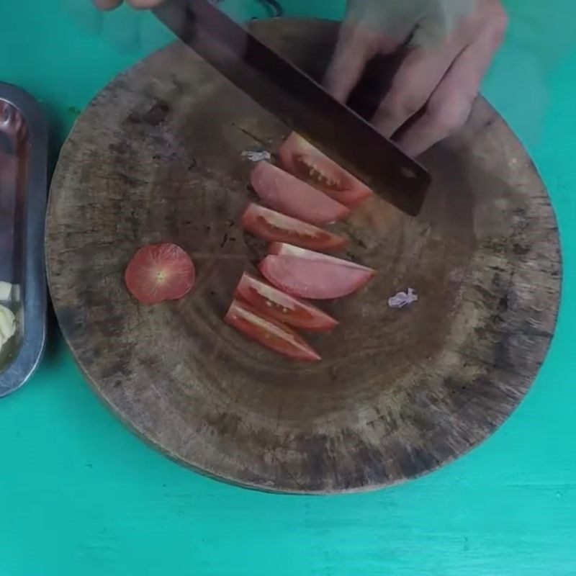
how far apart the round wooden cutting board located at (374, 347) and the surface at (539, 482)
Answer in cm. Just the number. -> 13.2
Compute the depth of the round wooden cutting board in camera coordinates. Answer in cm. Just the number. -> 78.2
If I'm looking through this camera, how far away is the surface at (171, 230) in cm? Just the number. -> 79.5
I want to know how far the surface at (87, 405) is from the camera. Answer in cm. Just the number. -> 79.3
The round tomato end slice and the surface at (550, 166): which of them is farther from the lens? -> surface at (550, 166)
